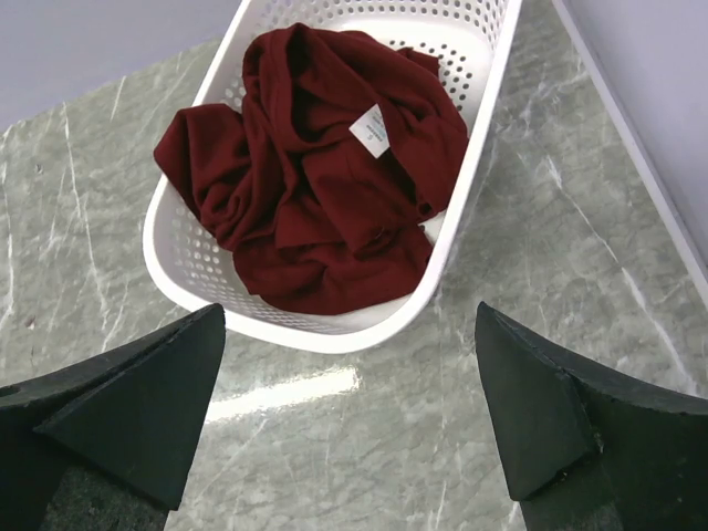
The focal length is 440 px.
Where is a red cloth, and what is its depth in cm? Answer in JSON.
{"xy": [315, 216], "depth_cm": 34.8}
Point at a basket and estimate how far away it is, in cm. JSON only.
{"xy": [468, 33], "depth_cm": 41.2}
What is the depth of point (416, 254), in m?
0.349
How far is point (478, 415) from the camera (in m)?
0.321
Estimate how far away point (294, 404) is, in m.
0.359
